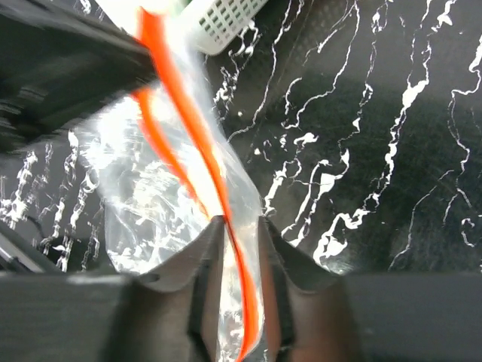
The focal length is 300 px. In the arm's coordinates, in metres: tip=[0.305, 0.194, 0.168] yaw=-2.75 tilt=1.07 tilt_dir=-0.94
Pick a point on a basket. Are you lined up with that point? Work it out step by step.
Basket: at (213, 23)
Going straight down, the gripper lands at: (303, 225)
Gap right in the image ≈ -0.064 m
Gap up in the image ≈ 0.189 m
Image right, in the arm's axes = (cos(yaw), sin(yaw)) = (cos(-2.75), sin(-2.75)) = (-0.924, -0.382)
Image up, in the arm's axes = (-sin(yaw), cos(yaw)) = (0.382, -0.924)
Move = gap right · image right + gap up · image up = -0.064 · (-0.924, -0.382) + 0.189 · (0.382, -0.924) = (0.131, -0.150) m
Goal = tip + move = (0.305, 0.194) + (0.131, -0.150) = (0.436, 0.044) m
Distance to move = √(0.131² + (-0.150)²) = 0.199 m
Lined up (within 0.02 m)? 0.199 ≥ 0.02, so no
